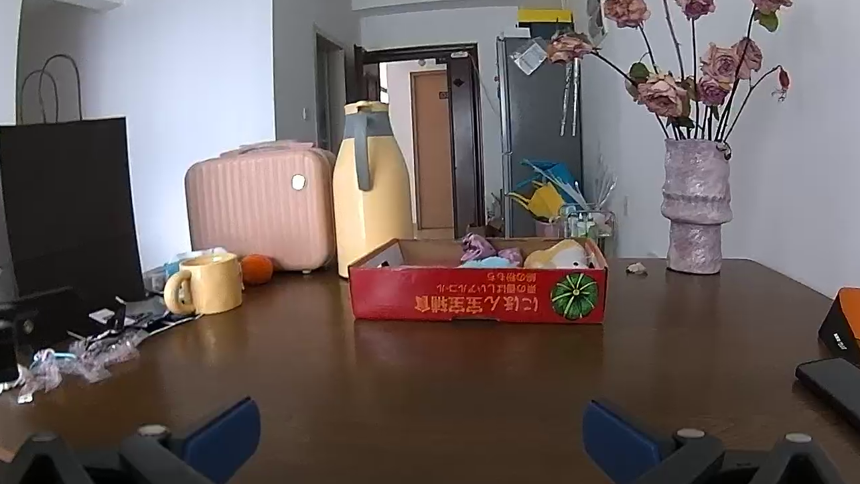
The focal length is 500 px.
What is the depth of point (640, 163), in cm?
182.3
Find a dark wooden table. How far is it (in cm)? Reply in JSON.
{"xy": [422, 369], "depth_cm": 48.5}
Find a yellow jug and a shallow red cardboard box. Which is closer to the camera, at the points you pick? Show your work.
Yellow jug: pixel (368, 196), depth: about 81.6 cm
Shallow red cardboard box: pixel (477, 295), depth: about 59.9 cm
Depths: 59.9 < 81.6
Answer: shallow red cardboard box
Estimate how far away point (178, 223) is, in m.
3.185
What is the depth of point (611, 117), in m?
2.282
